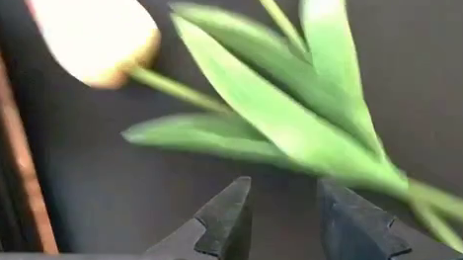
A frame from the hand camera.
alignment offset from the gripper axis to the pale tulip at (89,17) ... left by 7.6 cm, up by 5.7 cm
